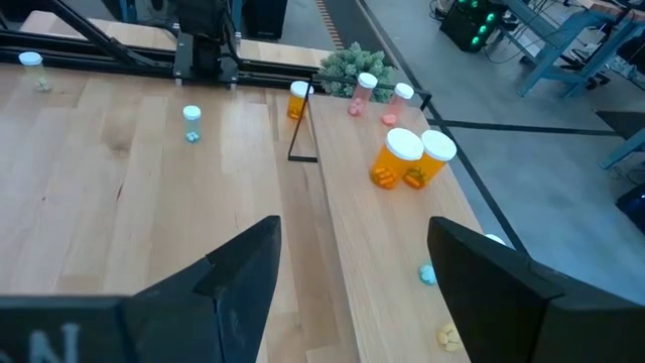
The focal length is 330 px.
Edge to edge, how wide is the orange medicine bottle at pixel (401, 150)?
0.041 m
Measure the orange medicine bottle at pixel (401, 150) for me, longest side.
0.075 m
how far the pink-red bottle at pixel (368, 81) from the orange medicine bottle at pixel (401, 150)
0.139 m
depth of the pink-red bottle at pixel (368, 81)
0.458 m
